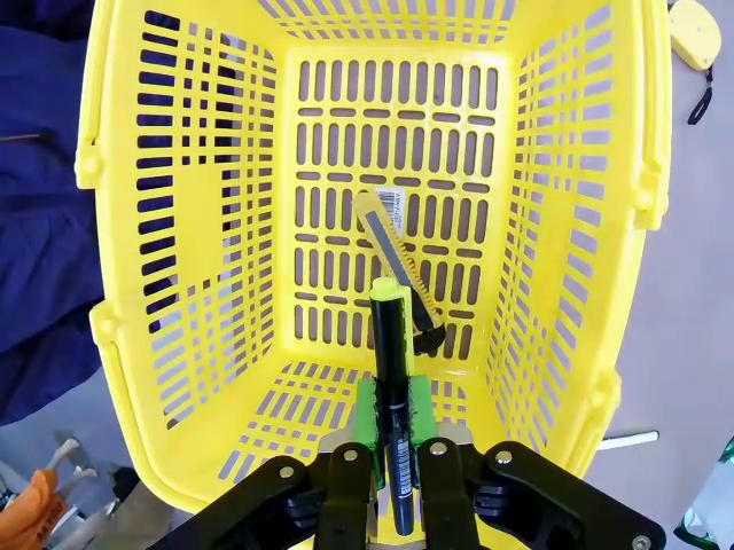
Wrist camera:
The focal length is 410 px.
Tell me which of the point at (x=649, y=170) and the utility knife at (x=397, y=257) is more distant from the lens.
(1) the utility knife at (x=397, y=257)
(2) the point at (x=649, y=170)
1
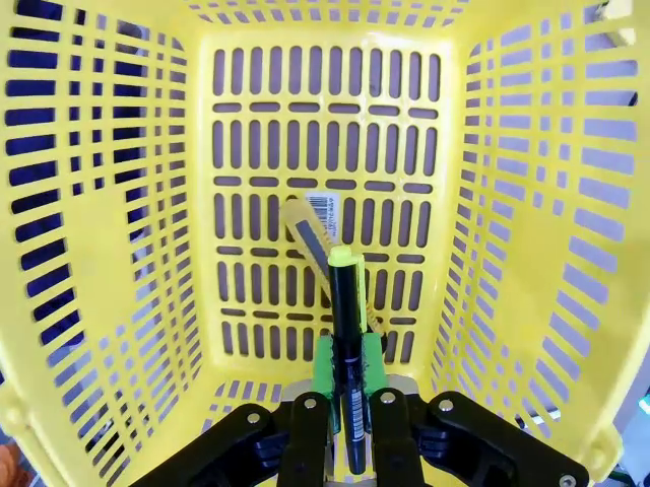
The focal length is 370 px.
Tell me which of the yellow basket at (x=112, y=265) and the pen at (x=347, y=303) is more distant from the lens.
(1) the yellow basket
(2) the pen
1
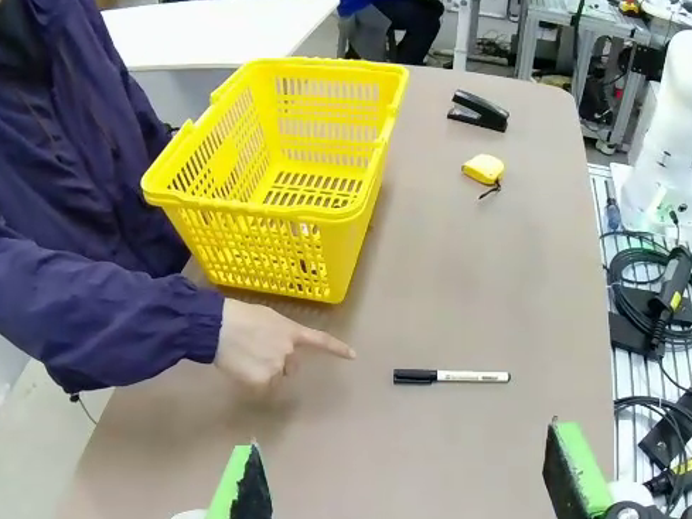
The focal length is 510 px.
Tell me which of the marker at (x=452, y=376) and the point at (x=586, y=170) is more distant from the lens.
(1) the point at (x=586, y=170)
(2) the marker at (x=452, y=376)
1
